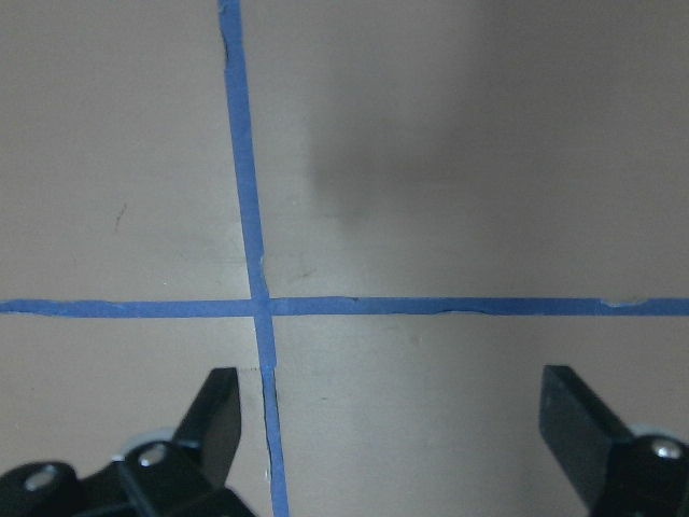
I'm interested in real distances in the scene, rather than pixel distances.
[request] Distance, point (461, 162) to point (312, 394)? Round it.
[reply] Around 0.15 m
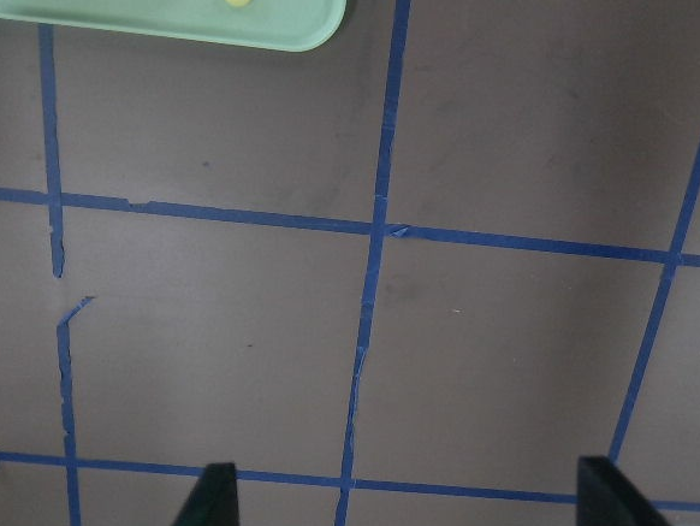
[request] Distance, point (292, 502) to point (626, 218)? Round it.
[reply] Around 0.38 m
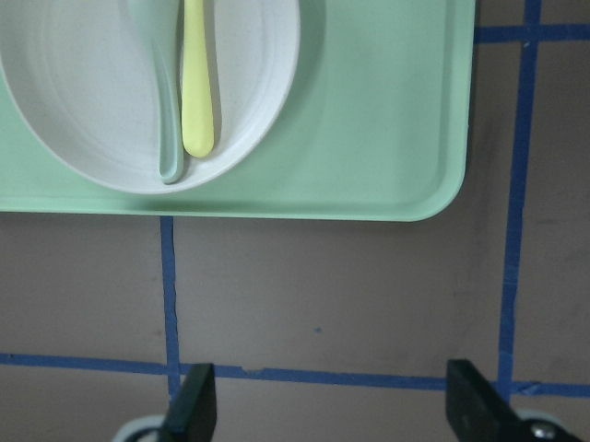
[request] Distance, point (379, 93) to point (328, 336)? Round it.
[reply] Around 0.17 m
